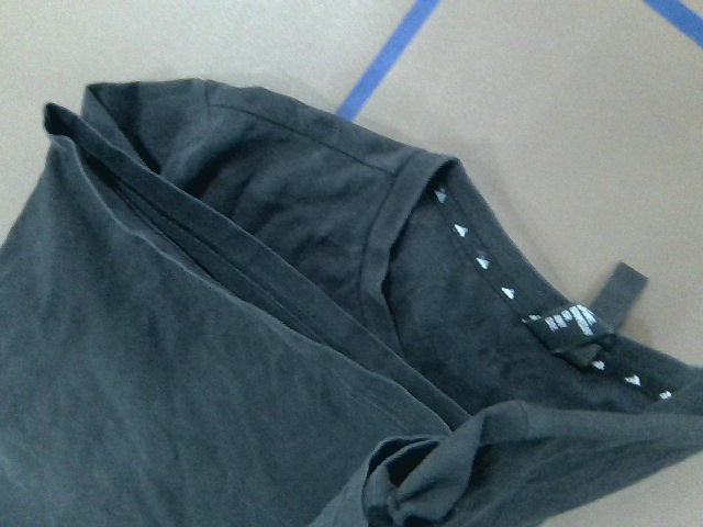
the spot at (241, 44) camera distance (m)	0.280
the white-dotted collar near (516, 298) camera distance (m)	0.265
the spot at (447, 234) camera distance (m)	0.270
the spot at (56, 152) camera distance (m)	0.285
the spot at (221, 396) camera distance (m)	0.292
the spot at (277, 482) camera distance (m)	0.283
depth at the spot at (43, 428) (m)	0.311
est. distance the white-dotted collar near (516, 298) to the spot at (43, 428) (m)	0.292
